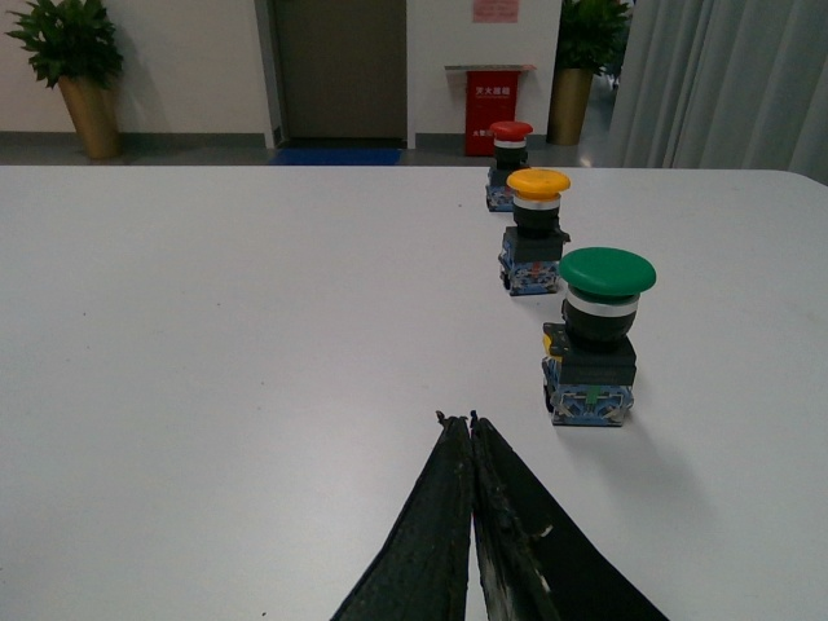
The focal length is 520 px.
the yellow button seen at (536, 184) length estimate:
3.7 cm
